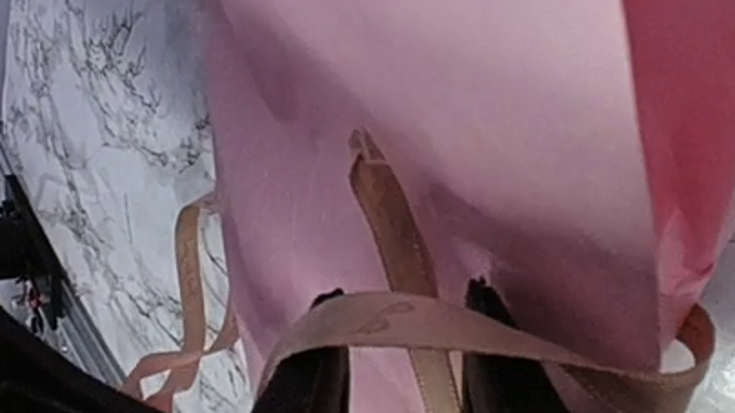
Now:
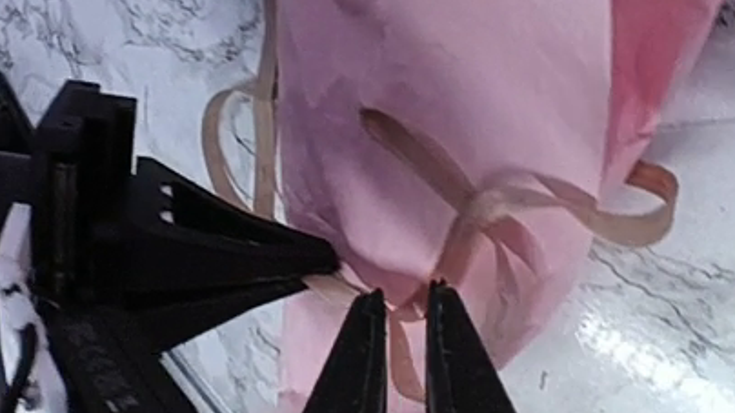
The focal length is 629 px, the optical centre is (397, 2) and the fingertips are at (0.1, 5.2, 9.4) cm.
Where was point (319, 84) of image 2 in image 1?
[256, 212]
